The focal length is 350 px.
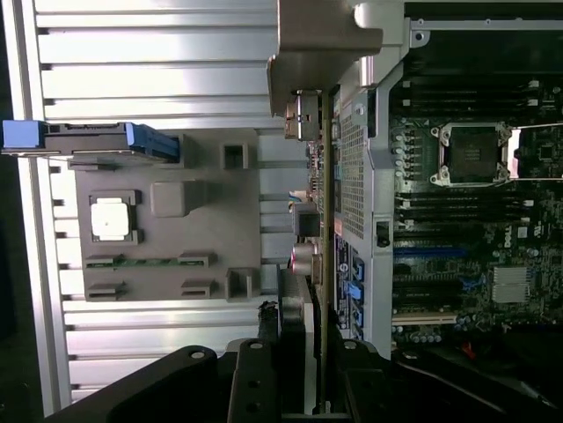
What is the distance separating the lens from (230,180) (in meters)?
0.418

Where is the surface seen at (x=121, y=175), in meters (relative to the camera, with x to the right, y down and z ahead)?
(-0.190, -0.047, 0.411)

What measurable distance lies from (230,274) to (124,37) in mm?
306

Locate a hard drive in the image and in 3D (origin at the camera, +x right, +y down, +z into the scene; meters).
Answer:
(97, 142), at (-0.140, -0.056, 0.263)

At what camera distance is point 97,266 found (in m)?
0.399

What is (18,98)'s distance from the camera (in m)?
0.405

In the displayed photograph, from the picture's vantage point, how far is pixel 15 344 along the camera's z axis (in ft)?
4.273

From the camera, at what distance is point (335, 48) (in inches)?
3.28

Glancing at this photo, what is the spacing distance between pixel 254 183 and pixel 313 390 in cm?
32.1

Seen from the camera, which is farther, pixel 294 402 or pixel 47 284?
pixel 47 284

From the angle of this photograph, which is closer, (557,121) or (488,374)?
(488,374)

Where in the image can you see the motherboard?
(475, 292)

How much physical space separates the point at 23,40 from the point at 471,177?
1.815 feet

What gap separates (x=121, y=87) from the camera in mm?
409

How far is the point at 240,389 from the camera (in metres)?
0.083

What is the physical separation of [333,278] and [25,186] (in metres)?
0.390

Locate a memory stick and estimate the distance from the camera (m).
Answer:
[146, 261], 0.416 m

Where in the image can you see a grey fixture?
[211, 229]

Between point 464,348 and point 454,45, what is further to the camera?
point 464,348

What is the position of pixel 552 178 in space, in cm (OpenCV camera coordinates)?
(31.9, -4.3, 40.1)

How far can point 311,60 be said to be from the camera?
90 mm

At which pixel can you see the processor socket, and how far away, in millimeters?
(475,154), 407 millimeters

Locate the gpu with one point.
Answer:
[308, 221]
